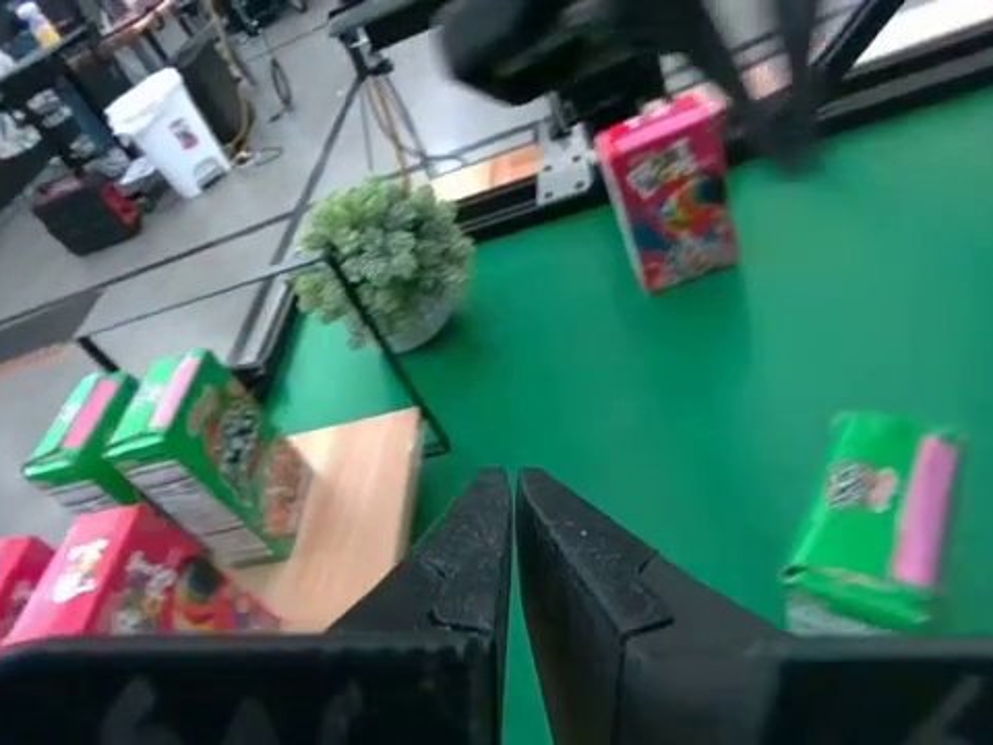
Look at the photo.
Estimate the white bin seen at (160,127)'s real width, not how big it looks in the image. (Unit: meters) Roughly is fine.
0.42 meters.
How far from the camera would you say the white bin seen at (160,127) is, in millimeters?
3514 millimeters.
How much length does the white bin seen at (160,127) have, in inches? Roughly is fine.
25 inches.
